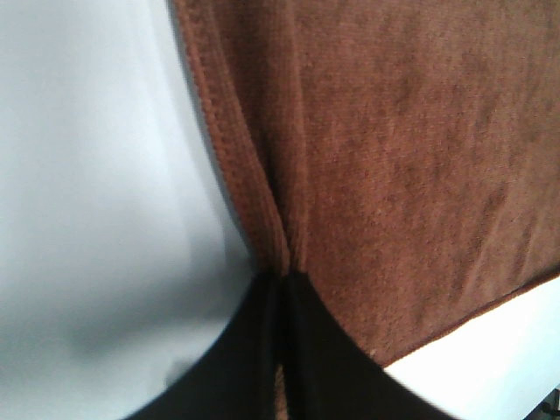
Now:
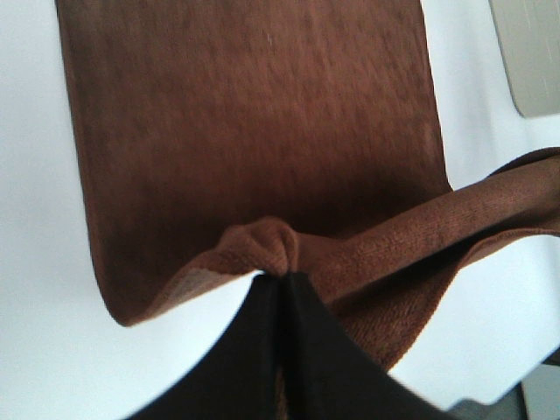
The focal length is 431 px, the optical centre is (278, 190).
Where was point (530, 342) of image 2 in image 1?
out of view
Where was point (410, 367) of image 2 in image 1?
[535, 376]
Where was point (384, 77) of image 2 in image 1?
out of view
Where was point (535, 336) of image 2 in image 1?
out of view
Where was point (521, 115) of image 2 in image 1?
out of view
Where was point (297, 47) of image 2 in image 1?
out of view
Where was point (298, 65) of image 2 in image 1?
out of view
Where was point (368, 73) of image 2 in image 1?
out of view
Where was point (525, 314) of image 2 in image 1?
out of view
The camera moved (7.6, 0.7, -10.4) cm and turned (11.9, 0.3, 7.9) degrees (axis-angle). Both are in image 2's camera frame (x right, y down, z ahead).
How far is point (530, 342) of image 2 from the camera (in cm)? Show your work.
Match in image 1: out of view, so can't triangulate
Depth ≈ 50.5 cm
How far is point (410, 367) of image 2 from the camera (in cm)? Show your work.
Match in image 1: (535, 376)
Lens distortion: small
Without the rotation = (535, 376) rotated by (-11.9, -0.3, -7.9) degrees = (593, 450)
Disparity in x = 593 - 410 = 183 px
Pixels from centre = 593 - 278 = 315 px
Depth = (focal length * move right - pixels from centre * move ahead) / disparity = (431 * 7.6 - 315 * (-10.4)) / 183 = (3275.6 - (-3276)) / 183 = 6551.6 / 183 = 35.8 cm
